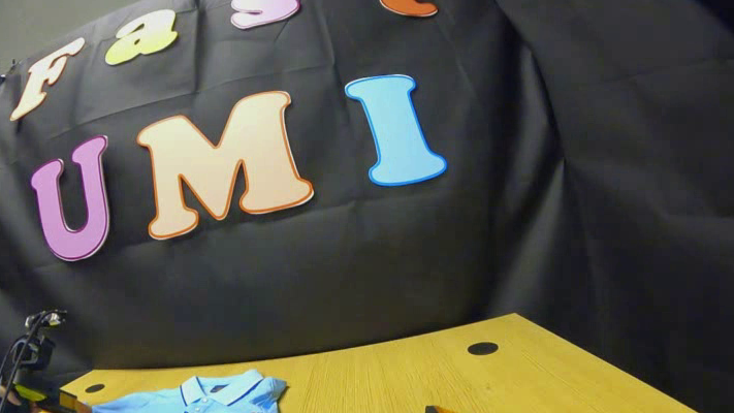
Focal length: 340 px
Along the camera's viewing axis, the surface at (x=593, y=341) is 63 centimetres out.
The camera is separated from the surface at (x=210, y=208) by 62 centimetres.
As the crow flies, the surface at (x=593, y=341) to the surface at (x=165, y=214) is 106 centimetres.
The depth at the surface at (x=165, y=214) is 60 centimetres.
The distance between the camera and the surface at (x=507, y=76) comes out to 73 centimetres.
